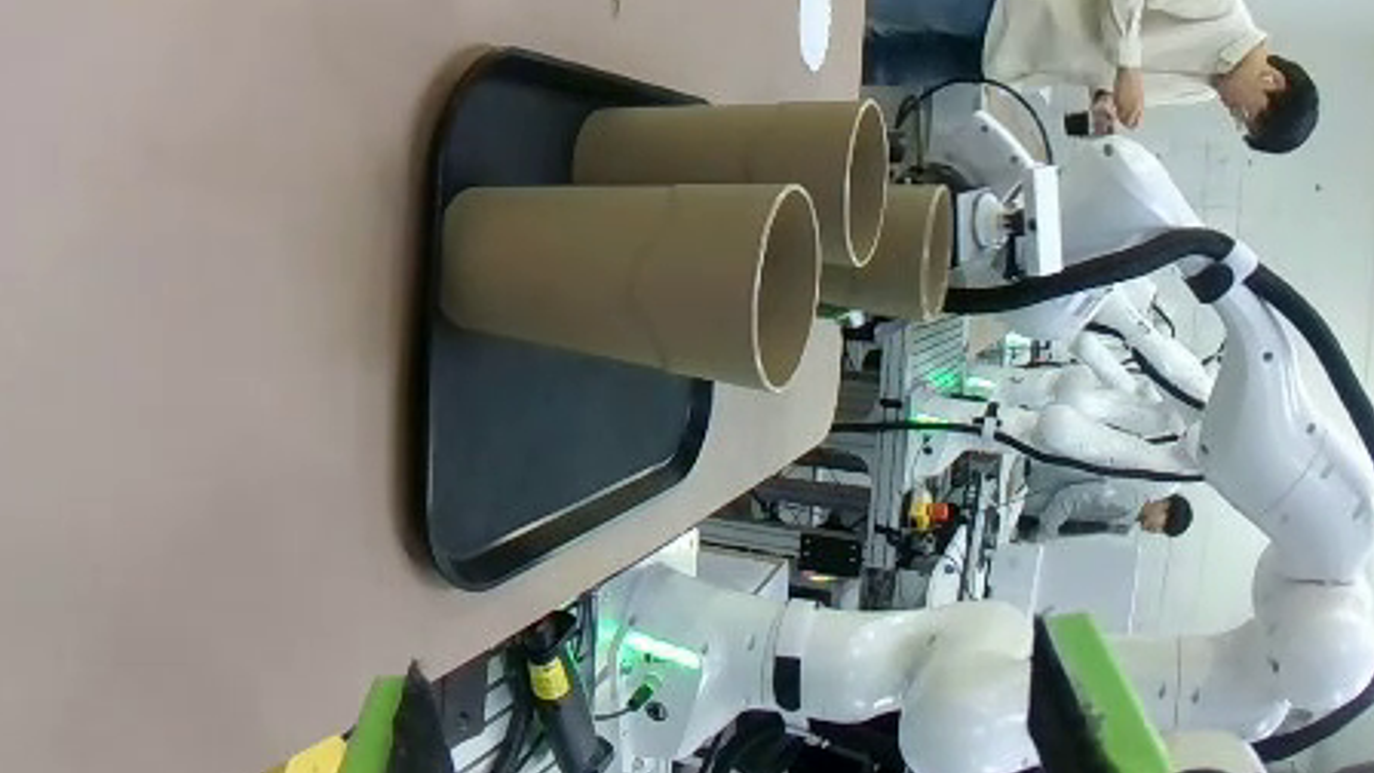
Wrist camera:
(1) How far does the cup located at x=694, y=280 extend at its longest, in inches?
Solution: Best guess, 6.7 inches.
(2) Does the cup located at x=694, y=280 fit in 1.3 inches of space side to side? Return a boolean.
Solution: false
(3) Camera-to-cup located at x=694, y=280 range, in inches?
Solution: It's 16.8 inches away.
